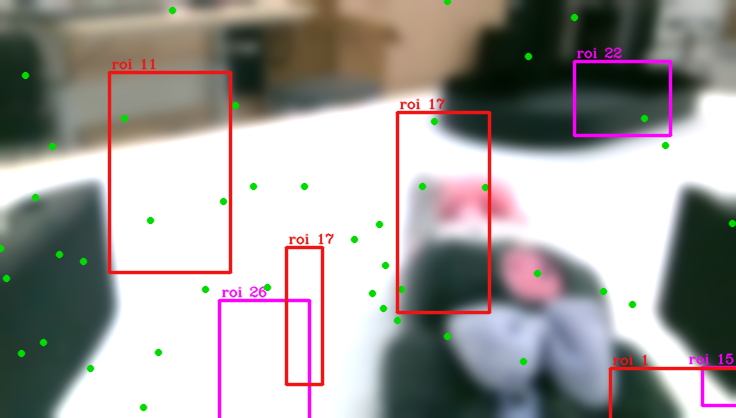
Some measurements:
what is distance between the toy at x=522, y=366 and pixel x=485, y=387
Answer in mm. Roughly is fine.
about 16mm
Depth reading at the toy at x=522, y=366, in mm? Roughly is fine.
about 157mm
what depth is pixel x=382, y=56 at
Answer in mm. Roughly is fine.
about 2449mm
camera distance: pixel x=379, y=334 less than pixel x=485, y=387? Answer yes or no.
no
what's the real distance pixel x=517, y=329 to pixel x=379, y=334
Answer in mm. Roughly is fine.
about 77mm
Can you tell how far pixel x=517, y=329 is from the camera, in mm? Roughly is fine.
about 161mm
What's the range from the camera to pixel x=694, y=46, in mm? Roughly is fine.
about 4387mm
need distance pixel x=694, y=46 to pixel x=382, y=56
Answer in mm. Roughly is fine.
about 3124mm
